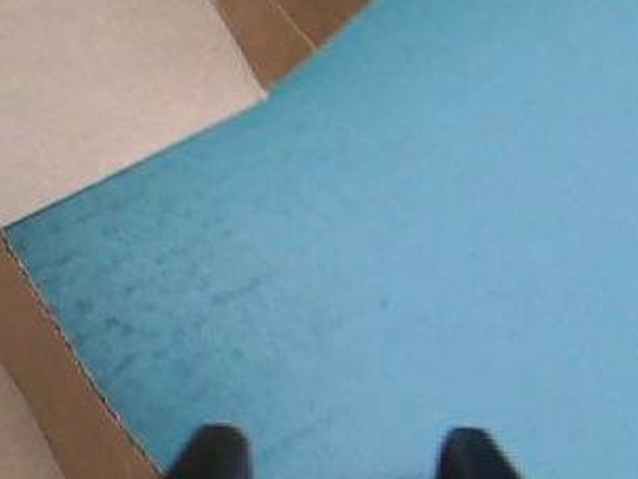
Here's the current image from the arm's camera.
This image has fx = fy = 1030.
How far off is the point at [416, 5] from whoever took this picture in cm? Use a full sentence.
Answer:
The estimated depth of the point at [416, 5] from the camera is 32.4 cm.
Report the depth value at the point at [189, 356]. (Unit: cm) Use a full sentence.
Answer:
The picture puts the point at [189, 356] at a depth of 29.6 cm.
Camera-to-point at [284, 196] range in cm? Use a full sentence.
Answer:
Measured from the camera, the point at [284, 196] is 30.7 cm away.
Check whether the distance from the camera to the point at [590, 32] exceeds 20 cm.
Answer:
Yes.
